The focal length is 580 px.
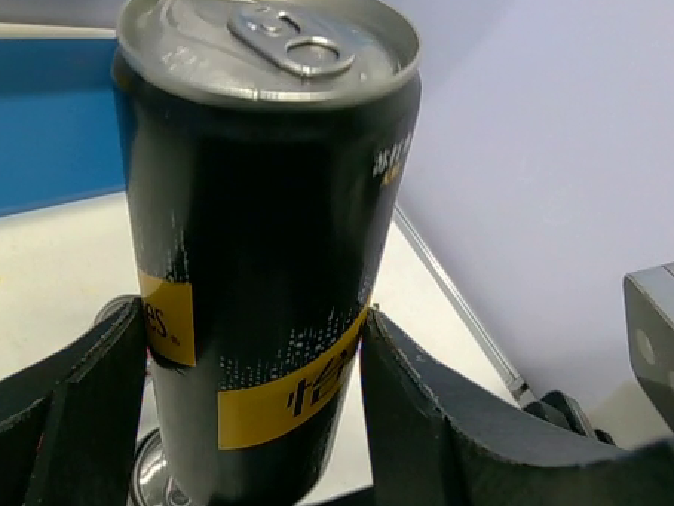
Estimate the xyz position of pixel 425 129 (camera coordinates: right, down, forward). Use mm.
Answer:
(122, -173, 832)

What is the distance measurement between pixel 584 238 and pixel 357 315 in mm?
675

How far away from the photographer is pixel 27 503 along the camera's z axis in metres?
0.071

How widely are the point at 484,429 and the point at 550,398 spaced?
0.428ft

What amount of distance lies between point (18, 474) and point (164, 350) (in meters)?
0.062

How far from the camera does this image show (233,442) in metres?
0.145

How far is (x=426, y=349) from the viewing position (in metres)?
0.698

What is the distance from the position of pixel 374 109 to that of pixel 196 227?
0.036m

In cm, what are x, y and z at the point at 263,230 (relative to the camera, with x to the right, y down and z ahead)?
(-1.3, -0.4, 9.8)

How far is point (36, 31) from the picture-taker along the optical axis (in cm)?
59.1

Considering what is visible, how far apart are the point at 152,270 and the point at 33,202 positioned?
0.438m

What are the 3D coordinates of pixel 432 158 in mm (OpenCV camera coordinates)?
(133, -134, 835)

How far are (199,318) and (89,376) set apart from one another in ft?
0.085

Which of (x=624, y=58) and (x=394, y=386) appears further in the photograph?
(x=624, y=58)

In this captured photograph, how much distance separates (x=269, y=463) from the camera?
6.12 inches

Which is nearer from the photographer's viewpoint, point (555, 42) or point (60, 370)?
point (60, 370)

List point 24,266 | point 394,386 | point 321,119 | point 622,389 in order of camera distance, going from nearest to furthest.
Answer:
point 321,119, point 394,386, point 24,266, point 622,389

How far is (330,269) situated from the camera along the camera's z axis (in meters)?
0.110

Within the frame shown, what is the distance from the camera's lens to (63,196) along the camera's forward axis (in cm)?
50.7

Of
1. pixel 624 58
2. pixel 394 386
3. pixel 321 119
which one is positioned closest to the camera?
pixel 321 119

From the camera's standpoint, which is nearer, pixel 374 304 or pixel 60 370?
pixel 60 370

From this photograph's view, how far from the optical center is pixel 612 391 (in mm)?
759

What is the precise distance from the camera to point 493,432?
75mm
